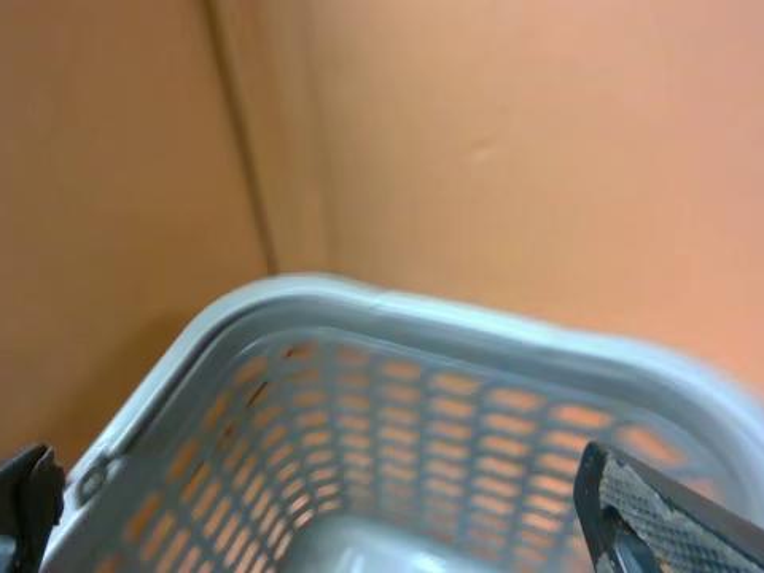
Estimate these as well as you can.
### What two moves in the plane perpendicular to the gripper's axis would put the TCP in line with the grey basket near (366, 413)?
1.3 inches to the right and 6.6 inches down

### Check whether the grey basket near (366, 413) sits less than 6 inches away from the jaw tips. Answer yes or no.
no

